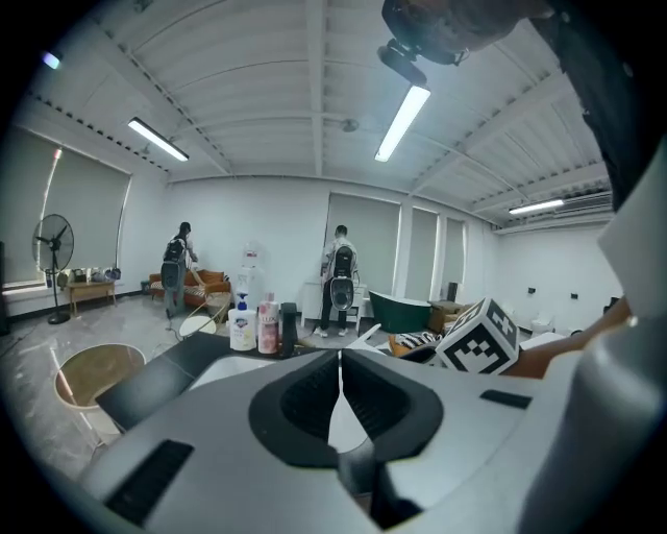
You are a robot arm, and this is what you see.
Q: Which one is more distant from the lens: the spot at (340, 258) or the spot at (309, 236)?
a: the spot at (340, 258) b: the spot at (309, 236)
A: b: the spot at (309, 236)
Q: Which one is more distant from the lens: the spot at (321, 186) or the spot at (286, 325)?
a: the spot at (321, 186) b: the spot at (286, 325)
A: a: the spot at (321, 186)
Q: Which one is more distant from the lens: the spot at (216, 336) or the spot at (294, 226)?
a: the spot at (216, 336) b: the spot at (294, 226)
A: b: the spot at (294, 226)
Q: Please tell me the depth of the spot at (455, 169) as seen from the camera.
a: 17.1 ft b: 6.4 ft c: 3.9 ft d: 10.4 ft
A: b: 6.4 ft
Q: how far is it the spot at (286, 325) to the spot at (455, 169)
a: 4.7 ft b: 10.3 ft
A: b: 10.3 ft
